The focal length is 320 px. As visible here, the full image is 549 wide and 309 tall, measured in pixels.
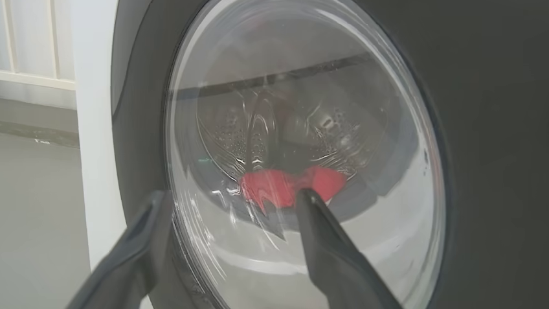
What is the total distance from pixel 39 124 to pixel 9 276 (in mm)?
692

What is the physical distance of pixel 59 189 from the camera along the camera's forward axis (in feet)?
2.999

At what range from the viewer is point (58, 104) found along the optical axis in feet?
4.022

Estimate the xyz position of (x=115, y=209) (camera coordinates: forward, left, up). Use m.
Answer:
(0.465, 0.249, -0.088)

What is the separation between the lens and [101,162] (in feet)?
1.429

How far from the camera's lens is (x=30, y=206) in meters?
0.829

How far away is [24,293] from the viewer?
608 millimetres

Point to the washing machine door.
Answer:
(498, 115)

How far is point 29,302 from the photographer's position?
592 mm

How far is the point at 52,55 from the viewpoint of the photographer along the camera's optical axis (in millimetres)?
1120

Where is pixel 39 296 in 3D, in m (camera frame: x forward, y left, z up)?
(0.612, 0.518, -0.314)

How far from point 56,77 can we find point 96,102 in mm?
980

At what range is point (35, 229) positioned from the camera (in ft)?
2.517
